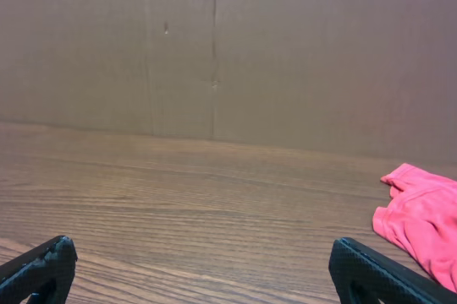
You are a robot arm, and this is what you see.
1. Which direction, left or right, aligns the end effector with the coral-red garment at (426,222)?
right
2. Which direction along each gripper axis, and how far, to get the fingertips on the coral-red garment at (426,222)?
right by 302mm / down by 170mm / forward by 226mm
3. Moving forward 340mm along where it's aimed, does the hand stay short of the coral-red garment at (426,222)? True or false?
false
